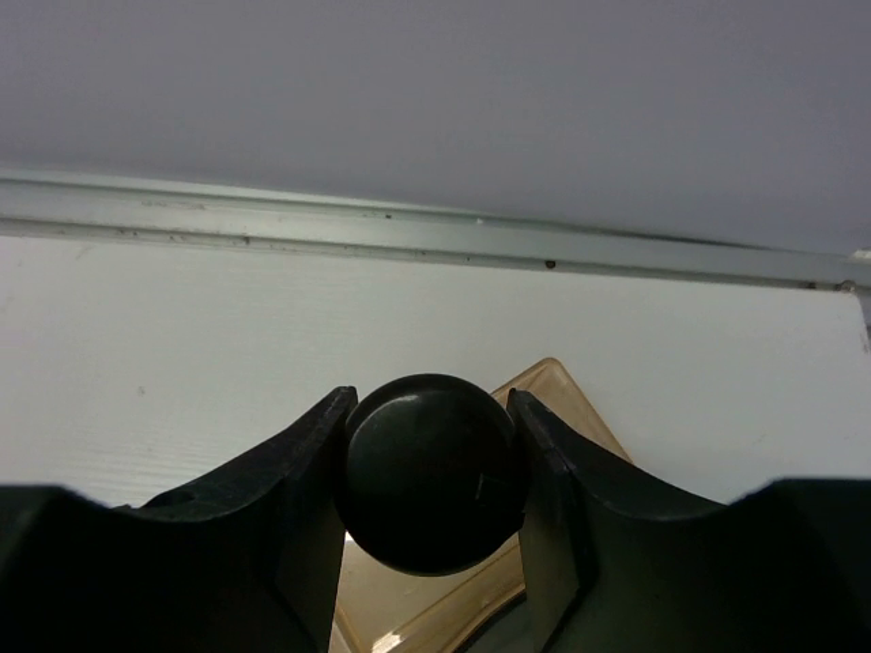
I'm wondering whether the black cap is less wide than 9.3 centimetres.
yes

What is the distance between the camera and the black cap? (in centimetres) A rough figure will do. Don't use digits.
ten centimetres

